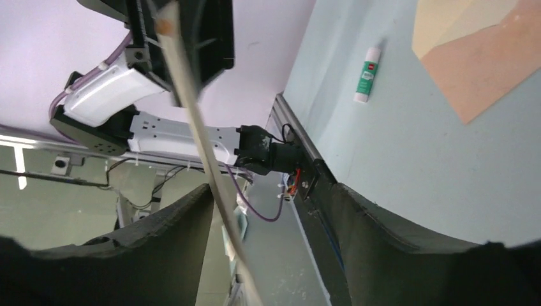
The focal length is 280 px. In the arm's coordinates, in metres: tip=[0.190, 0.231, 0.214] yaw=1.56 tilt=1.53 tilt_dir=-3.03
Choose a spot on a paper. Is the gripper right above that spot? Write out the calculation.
Paper: at (476, 44)
Spot straight below the gripper: (525, 225)
Gap right in the picture ≈ 0.035 m (measured parallel to the ground, though from here the point appears left of the landing spot)
Gap up in the picture ≈ 0.170 m
Picture right, in the arm's axes = (cos(yaw), sin(yaw)) = (cos(1.56), sin(1.56)) = (0.011, 1.000)
Picture up, in the arm's axes = (-sin(yaw), cos(yaw)) = (-1.000, 0.011)
Move = gap right × picture right + gap up × picture up = 0.035 × (0.011, 1.000) + 0.170 × (-1.000, 0.011) = (-0.170, 0.037) m
New position = tip + move = (0.190, 0.231) + (-0.170, 0.037) = (0.020, 0.268) m
Distance to move = √((-0.170)² + 0.037²) = 0.174 m
Lined up (within 0.02 m)? 0.174 ≥ 0.02, so no
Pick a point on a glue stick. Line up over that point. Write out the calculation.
Glue stick: at (374, 52)
Spot straight below the gripper: (525, 225)
Gap right in the picture ≈ -0.070 m
Gap up in the picture ≈ 0.279 m
Picture right, in the arm's axes = (cos(yaw), sin(yaw)) = (cos(1.56), sin(1.56)) = (0.011, 1.000)
Picture up, in the arm's axes = (-sin(yaw), cos(yaw)) = (-1.000, 0.011)
Move = gap right × picture right + gap up × picture up = -0.070 × (0.011, 1.000) + 0.279 × (-1.000, 0.011) = (-0.280, -0.067) m
New position = tip + move = (0.190, 0.231) + (-0.280, -0.067) = (-0.090, 0.164) m
Distance to move = √((-0.280)² + (-0.067)²) = 0.288 m
Lined up before moving (within 0.02 m)? 0.288 ≥ 0.02, so no
